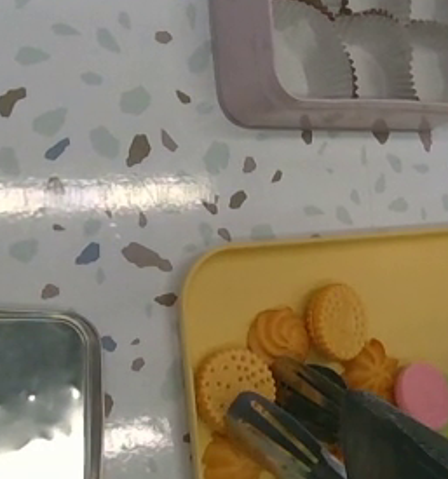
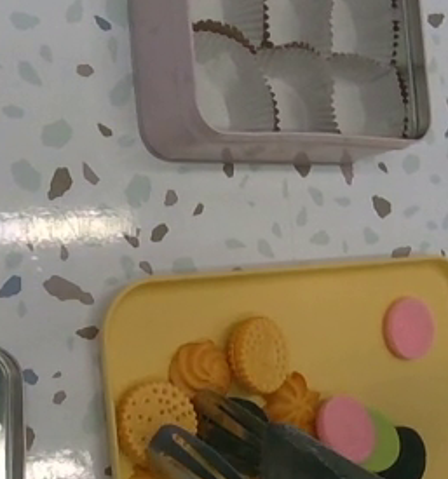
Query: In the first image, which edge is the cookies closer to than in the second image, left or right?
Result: right
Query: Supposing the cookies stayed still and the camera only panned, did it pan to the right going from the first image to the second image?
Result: yes
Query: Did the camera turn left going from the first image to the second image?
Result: no
